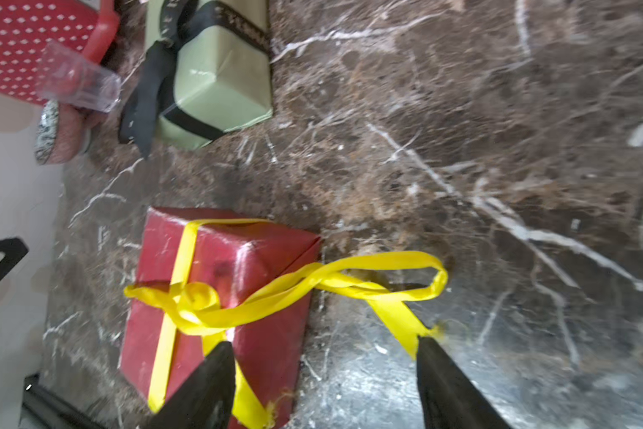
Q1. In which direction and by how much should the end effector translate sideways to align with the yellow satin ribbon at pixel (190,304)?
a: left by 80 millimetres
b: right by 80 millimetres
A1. a

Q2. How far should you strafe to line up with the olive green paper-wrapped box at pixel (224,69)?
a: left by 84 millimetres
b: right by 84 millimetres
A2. a

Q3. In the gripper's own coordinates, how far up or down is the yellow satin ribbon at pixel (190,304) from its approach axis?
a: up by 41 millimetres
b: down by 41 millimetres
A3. b

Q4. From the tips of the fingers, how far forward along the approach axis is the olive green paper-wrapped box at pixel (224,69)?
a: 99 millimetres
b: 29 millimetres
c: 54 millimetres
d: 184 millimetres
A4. d

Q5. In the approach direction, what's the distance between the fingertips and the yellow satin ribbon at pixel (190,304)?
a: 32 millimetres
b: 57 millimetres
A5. b

